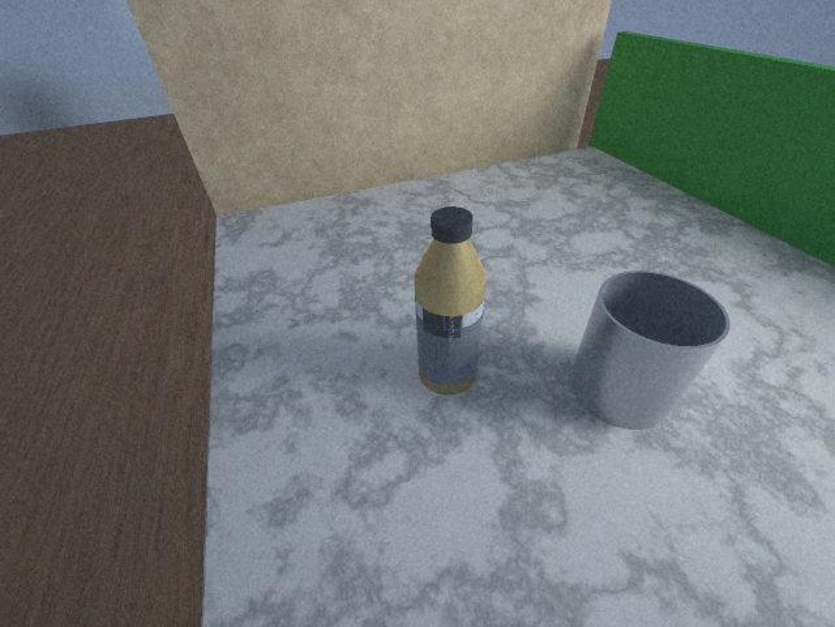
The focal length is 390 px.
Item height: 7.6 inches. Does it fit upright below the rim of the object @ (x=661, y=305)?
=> no
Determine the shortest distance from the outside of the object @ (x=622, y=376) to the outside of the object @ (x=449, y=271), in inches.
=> 3.5 inches
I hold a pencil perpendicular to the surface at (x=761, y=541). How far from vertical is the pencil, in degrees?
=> 0 degrees
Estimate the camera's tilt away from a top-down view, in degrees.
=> 47 degrees
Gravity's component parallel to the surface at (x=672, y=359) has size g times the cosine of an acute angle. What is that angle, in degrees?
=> 0 degrees
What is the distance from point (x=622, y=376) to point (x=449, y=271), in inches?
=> 6.3 inches
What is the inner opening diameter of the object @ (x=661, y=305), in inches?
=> 3.3 inches
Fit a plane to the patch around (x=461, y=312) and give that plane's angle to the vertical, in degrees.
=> 0 degrees
